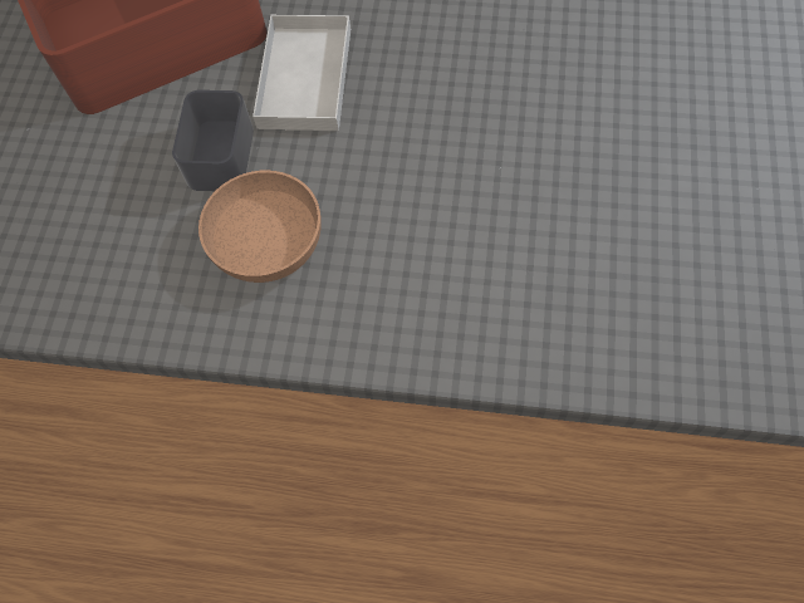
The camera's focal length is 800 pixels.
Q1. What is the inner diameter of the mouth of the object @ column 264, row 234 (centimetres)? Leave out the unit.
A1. 13

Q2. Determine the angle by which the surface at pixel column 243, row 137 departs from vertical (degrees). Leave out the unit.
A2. 1

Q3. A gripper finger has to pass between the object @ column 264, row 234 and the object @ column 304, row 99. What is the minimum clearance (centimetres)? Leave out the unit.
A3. 8

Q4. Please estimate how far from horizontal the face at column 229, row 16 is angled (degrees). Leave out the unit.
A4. 90

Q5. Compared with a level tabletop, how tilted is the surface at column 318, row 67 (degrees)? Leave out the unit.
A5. 0

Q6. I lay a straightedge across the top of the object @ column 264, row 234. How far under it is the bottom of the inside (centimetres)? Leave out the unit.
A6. 3

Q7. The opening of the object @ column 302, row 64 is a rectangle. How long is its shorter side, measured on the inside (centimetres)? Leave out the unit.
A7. 10

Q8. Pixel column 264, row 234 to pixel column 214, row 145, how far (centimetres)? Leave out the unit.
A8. 15

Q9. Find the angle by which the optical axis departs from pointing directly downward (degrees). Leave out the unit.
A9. 25

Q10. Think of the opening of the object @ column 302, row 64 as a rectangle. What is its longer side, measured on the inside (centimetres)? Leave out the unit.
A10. 16

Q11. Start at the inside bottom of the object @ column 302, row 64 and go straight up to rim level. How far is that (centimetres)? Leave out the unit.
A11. 2

